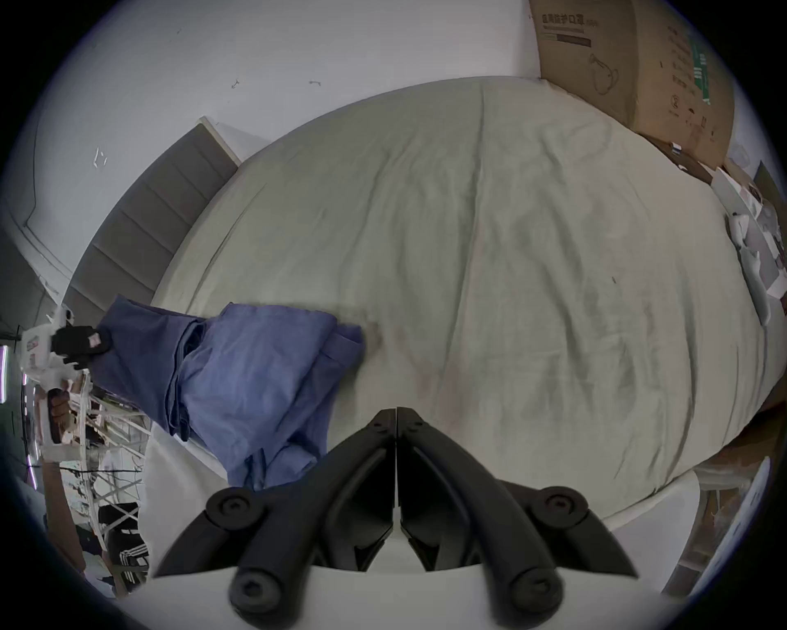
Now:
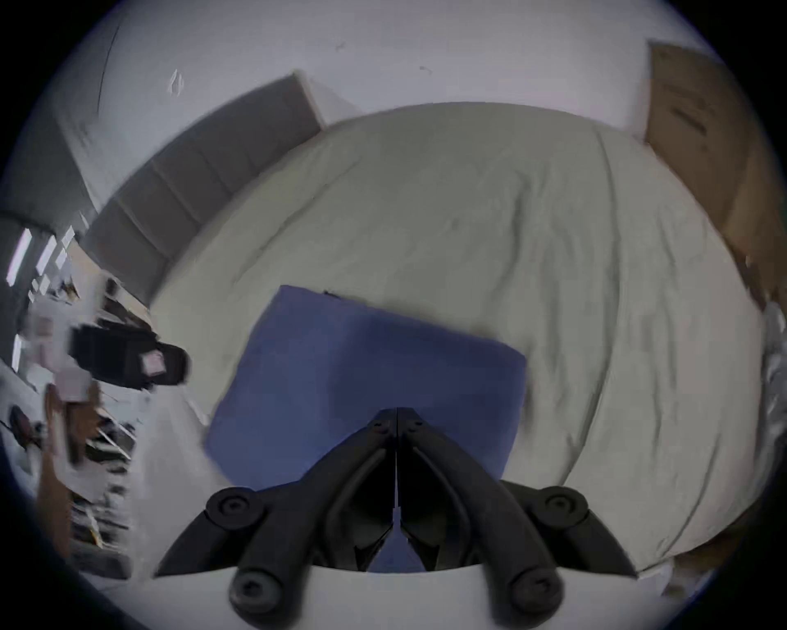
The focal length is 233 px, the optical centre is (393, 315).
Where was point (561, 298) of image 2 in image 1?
[409, 238]
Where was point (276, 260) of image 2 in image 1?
[205, 295]
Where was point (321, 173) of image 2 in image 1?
[233, 212]
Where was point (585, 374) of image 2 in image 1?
[440, 296]
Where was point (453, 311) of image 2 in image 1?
[314, 285]
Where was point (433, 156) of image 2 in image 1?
[315, 163]
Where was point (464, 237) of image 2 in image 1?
[326, 223]
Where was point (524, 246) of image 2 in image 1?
[376, 209]
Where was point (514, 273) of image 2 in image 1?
[364, 235]
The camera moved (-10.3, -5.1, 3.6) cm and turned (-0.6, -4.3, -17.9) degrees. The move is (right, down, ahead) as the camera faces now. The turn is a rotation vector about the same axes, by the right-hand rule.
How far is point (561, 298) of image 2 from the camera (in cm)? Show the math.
Match in image 1: (409, 238)
Lens distortion: too large to triangulate
Depth ≈ 18.1 cm
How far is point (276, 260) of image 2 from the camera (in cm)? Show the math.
Match in image 1: (205, 295)
Lens distortion: too large to triangulate
Depth ≈ 29.1 cm
